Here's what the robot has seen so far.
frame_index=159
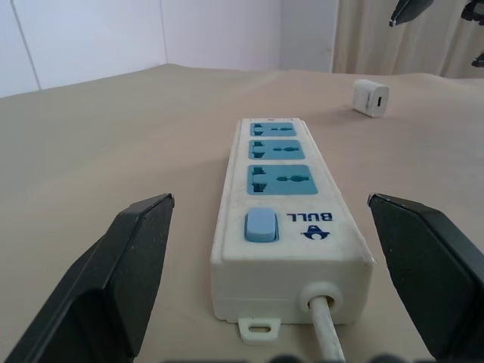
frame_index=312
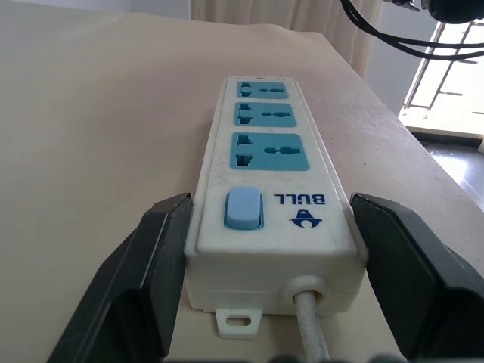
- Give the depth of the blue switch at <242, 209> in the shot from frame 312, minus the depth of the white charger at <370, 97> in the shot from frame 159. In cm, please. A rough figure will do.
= -24
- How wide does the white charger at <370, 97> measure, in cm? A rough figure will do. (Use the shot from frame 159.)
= 4
